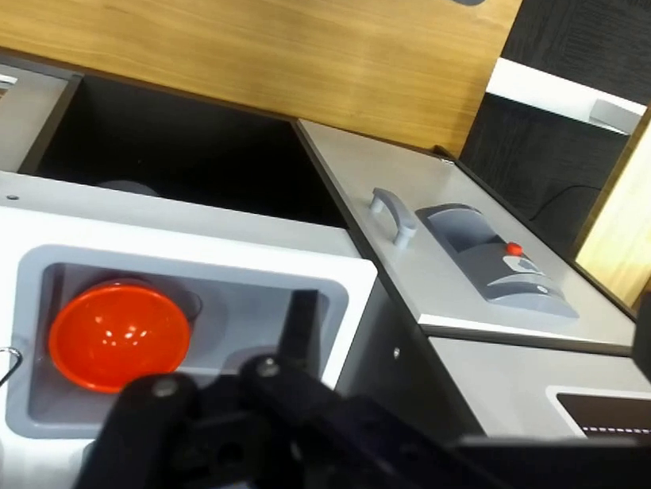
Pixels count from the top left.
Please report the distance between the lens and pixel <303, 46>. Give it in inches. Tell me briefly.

Roughly 32.2 inches.

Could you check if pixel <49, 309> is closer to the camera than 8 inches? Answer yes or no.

No

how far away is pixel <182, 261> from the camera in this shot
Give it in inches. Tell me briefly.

About 16.9 inches.

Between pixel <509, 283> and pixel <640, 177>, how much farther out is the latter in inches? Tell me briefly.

My estimate is 12.8 inches.

